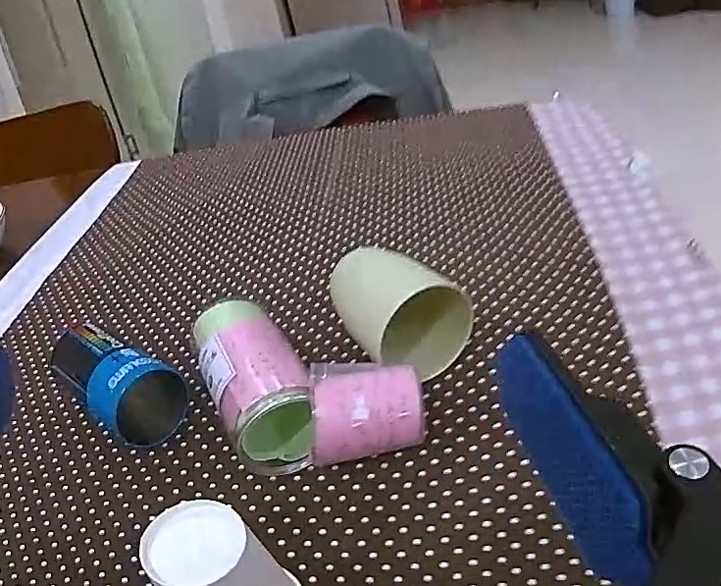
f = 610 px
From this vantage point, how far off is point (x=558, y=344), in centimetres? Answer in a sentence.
Point (x=558, y=344) lies at roughly 44.1 cm from the camera.

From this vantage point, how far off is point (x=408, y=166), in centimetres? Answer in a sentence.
Point (x=408, y=166) lies at roughly 72.4 cm from the camera.

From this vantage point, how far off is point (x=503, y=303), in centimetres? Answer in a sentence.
Point (x=503, y=303) lies at roughly 49.1 cm from the camera.

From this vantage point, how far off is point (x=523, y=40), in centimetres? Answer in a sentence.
Point (x=523, y=40) lies at roughly 336.8 cm from the camera.

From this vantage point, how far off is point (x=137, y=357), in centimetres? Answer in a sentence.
Point (x=137, y=357) lies at roughly 41.8 cm from the camera.

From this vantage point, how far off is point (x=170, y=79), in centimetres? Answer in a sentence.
Point (x=170, y=79) lies at roughly 240.0 cm from the camera.

